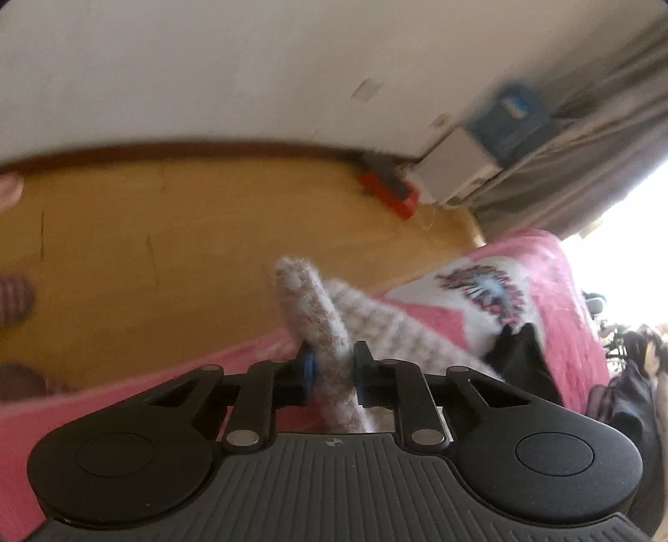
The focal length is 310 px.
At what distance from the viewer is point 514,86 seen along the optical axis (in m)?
0.995

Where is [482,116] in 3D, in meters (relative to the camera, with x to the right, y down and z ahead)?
(0.666, -0.716, 1.173)

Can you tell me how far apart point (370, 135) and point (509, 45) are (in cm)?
64.9

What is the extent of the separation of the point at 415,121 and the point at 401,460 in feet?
3.979

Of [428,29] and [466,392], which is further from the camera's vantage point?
[428,29]

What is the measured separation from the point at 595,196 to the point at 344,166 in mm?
1175

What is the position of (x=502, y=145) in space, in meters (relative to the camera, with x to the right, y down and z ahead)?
(0.732, -0.570, 1.154)

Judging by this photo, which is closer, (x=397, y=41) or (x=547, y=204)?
(x=397, y=41)

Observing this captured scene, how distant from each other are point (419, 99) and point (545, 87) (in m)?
0.748

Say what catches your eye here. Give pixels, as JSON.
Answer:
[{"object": "wooden floor", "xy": [146, 249]}]

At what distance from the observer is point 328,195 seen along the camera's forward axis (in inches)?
40.13

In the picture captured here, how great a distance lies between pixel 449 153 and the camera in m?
1.271

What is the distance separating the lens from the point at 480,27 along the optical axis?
0.655 metres

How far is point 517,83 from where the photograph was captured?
0.990 m

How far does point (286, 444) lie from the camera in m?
0.059

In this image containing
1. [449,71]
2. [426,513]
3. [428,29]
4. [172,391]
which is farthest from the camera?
[449,71]

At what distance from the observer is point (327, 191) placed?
102.1 cm

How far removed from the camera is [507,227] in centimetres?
141.7
